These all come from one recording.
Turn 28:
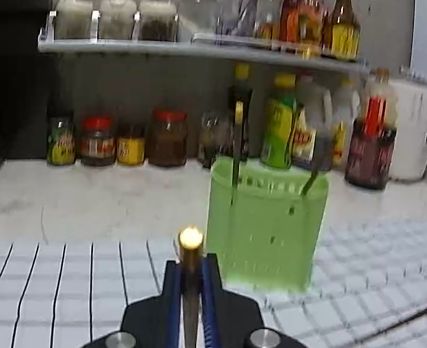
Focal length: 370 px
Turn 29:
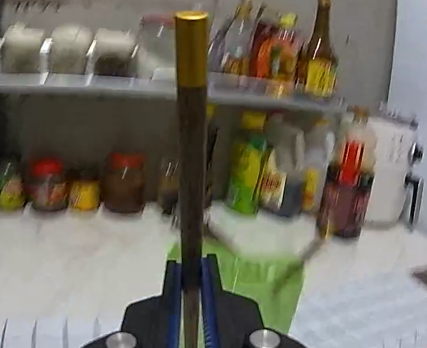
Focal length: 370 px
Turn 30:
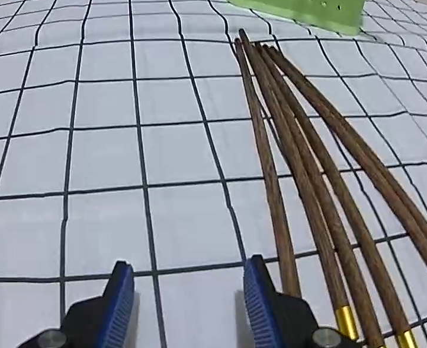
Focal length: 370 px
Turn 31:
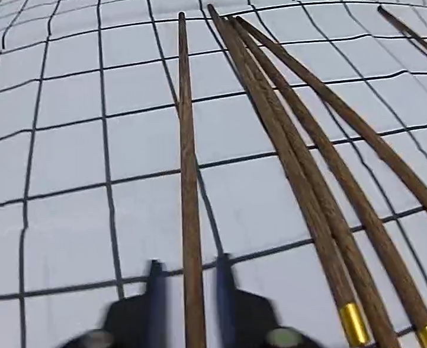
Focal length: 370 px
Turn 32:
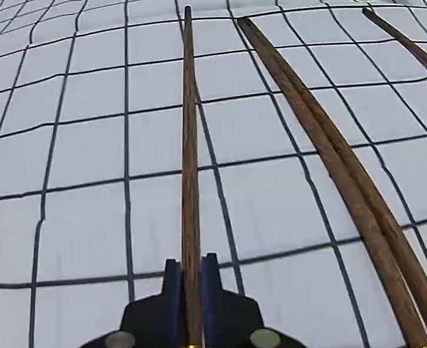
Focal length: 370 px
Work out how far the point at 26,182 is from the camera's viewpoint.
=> The point at 26,182 sits about 6.3 inches away.
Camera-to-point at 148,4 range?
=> Estimated at 10.6 inches.
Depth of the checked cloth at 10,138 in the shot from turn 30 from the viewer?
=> It's about 7.5 inches away.
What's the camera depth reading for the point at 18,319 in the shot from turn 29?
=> Roughly 15.5 inches from the viewpoint.
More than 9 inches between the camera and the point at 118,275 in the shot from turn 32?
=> Nope
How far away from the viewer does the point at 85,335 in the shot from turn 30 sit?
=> It's roughly 3.1 inches from the lens.
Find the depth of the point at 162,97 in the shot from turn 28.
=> Roughly 34.6 inches from the viewpoint.
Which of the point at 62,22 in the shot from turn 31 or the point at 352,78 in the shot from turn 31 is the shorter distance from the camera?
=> The point at 352,78 in the shot from turn 31 is closer to the camera.
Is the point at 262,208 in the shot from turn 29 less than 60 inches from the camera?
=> Yep
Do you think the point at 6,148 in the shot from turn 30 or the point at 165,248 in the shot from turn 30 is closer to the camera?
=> The point at 165,248 in the shot from turn 30, I think.
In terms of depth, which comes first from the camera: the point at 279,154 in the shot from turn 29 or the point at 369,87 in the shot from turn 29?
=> Closer: the point at 279,154 in the shot from turn 29
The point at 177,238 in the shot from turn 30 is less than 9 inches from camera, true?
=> Yep
